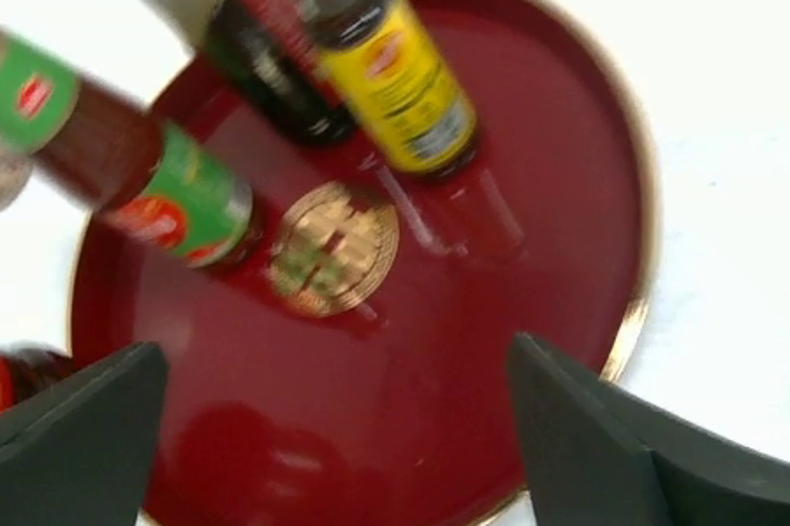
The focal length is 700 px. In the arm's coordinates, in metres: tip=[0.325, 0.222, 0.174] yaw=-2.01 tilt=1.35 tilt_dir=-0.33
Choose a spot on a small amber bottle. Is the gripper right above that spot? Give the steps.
Small amber bottle: at (384, 64)
Spot straight below the gripper: (514, 461)
Gap right in the picture ≈ -0.009 m
Gap up in the picture ≈ 0.128 m
Picture right, in the arm's axes = (cos(yaw), sin(yaw)) = (cos(-2.01), sin(-2.01)) = (-0.425, -0.905)
Picture up, in the arm's axes = (-sin(yaw), cos(yaw)) = (0.905, -0.425)
Move = gap right × picture right + gap up × picture up = -0.009 × (-0.425, -0.905) + 0.128 × (0.905, -0.425) = (0.120, -0.046) m
New position = tip + move = (0.325, 0.222) + (0.120, -0.046) = (0.445, 0.176) m
Distance to move = √(0.120² + (-0.046)²) = 0.129 m
Lined up (within 0.02 m)? 0.129 ≥ 0.02, so no
